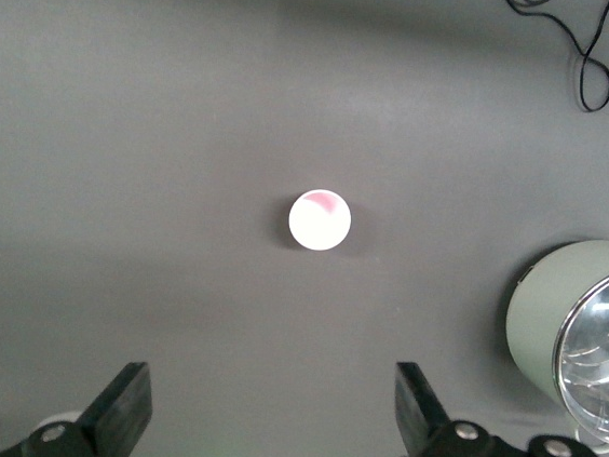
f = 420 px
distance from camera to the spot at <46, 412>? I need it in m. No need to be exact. About 0.64 meters.
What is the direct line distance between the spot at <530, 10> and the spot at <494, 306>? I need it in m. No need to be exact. About 0.43 meters.
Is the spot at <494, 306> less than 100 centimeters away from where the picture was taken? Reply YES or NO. YES.
